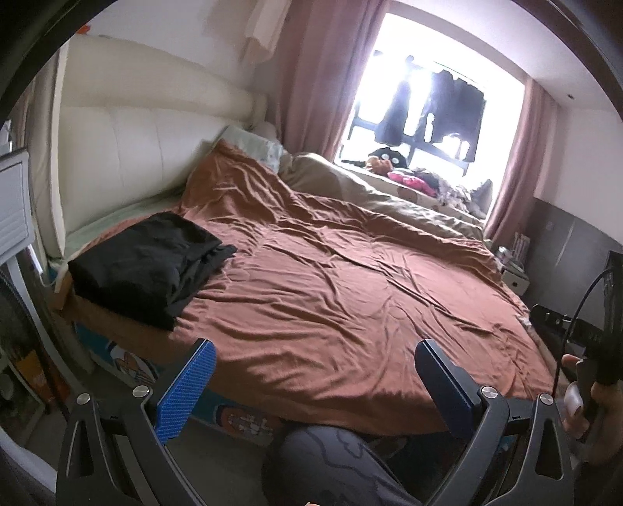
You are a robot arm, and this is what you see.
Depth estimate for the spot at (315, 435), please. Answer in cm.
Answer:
Somewhere near 28.0 cm.
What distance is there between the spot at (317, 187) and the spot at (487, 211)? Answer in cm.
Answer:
It comes to 180.6 cm.
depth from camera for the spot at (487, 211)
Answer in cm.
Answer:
Around 187.7 cm.
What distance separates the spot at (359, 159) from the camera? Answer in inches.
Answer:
Approximately 85.6 in.
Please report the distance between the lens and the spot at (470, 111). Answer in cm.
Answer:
Approximately 156.7 cm.
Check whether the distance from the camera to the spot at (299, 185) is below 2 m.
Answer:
Yes
